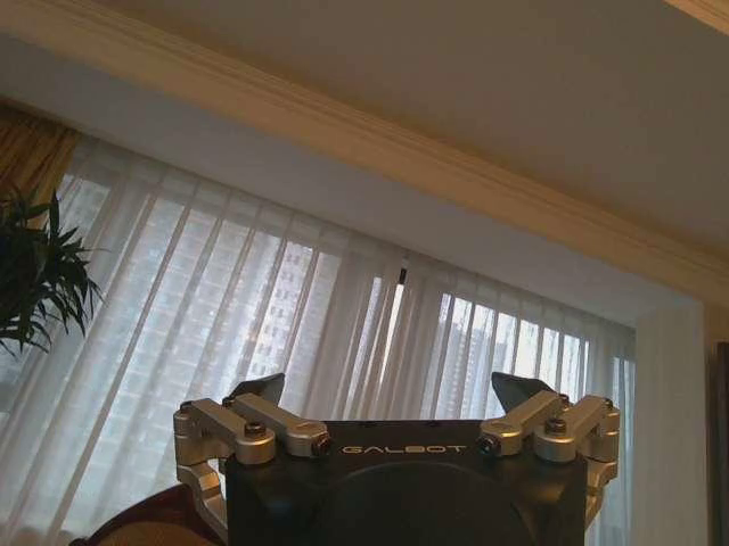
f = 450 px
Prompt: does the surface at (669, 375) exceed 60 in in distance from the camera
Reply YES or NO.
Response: YES

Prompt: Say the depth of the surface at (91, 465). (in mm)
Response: Estimated at 2109 mm.

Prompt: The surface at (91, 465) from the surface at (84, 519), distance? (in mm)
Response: Looks like 230 mm.

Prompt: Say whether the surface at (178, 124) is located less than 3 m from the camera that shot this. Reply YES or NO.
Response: YES

